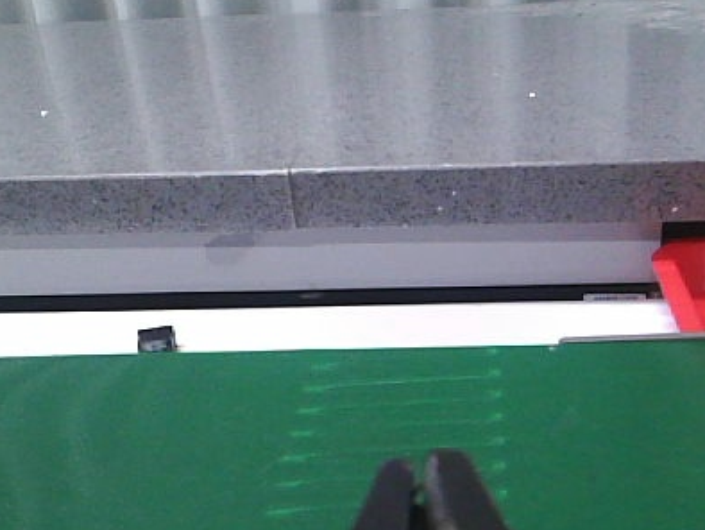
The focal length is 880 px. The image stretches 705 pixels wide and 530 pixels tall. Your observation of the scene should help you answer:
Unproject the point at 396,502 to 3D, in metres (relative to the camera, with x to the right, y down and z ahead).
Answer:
(0.005, 0.026, 0.097)

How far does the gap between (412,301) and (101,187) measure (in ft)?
0.672

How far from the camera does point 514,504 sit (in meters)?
0.284

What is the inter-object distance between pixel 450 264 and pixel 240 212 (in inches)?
5.31

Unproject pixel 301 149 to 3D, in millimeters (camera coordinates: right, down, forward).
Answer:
(-32, -73, 566)

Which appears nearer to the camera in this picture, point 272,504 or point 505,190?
point 272,504

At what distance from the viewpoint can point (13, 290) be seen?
615 millimetres

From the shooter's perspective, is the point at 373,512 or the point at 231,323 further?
the point at 231,323

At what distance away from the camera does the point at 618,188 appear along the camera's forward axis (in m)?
0.501

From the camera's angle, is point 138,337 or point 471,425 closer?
point 471,425

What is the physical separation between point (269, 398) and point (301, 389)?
1.4 cm

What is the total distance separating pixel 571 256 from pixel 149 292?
28.0 cm

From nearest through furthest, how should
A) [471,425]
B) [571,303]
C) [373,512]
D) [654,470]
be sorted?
[373,512], [654,470], [471,425], [571,303]

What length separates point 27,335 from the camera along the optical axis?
57.8 cm

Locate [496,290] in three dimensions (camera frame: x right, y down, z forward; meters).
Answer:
(0.094, 0.017, 0.567)

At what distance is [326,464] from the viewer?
1.030 ft

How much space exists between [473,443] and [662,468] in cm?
6.6

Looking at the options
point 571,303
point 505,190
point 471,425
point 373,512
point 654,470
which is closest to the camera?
point 373,512

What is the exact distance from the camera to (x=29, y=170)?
57.0 centimetres

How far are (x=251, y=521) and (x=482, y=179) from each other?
11.07 inches

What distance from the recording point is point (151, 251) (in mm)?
584

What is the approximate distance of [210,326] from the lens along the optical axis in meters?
0.564

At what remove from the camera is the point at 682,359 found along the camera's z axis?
350mm
